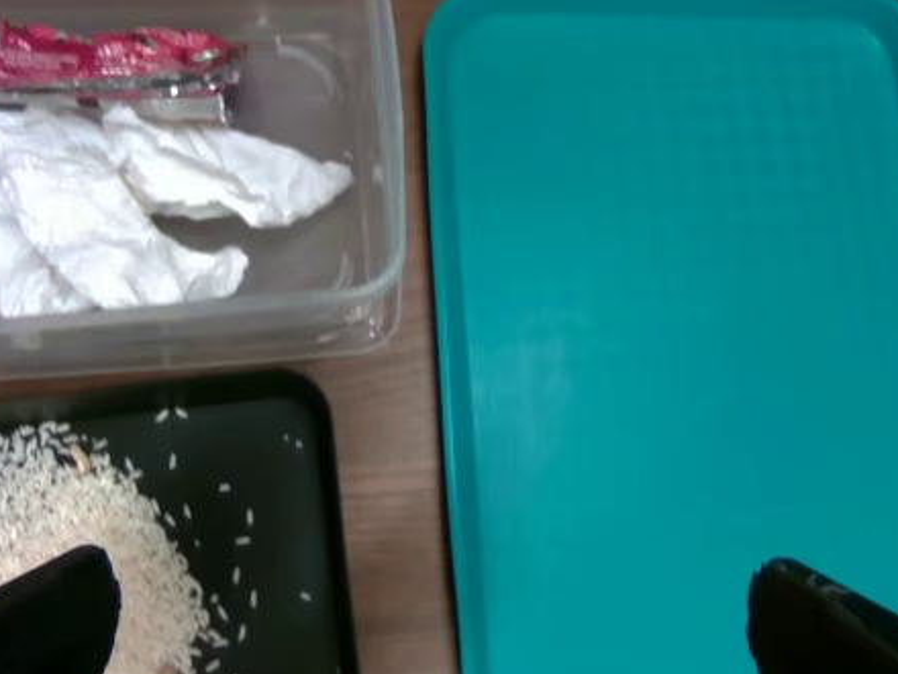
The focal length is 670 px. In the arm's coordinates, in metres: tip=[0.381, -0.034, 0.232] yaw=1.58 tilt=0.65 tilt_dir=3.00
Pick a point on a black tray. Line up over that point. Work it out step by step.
Black tray: pixel (252, 442)
Where the gripper would land: (379, 504)
Gap right in the image ≈ -0.063 m
Gap up in the image ≈ 0.029 m
Image right, in the arm's axes = (cos(yaw), sin(yaw)) = (cos(1.58), sin(1.58)) = (-0.009, 1.000)
Image up, in the arm's axes = (-sin(yaw), cos(yaw)) = (-1.000, -0.009)
Move = gap right · image right + gap up · image up = -0.063 · (-0.009, 1.000) + 0.029 · (-1.000, -0.009) = (-0.028, -0.063) m
Goal = tip + move = (0.381, -0.034) + (-0.028, -0.063) = (0.353, -0.097) m
Length of the move = √((-0.028)² + (-0.063)²) = 0.069 m
Lined up already (within 0.02 m)? 0.069 ≥ 0.02, so no
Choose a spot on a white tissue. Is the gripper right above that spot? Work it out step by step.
White tissue: pixel (205, 172)
Where the gripper would land: (379, 504)
Gap right in the image ≈ -0.084 m
Gap up in the image ≈ 0.147 m
Image right, in the arm's axes = (cos(yaw), sin(yaw)) = (cos(1.58), sin(1.58)) = (-0.009, 1.000)
Image up, in the arm's axes = (-sin(yaw), cos(yaw)) = (-1.000, -0.009)
Move = gap right · image right + gap up · image up = -0.084 · (-0.009, 1.000) + 0.147 · (-1.000, -0.009) = (-0.146, -0.085) m
Goal = tip + move = (0.381, -0.034) + (-0.146, -0.085) = (0.235, -0.119) m
Length of the move = √((-0.146)² + (-0.085)²) = 0.169 m
Lined up (within 0.02 m)? 0.169 ≥ 0.02, so no
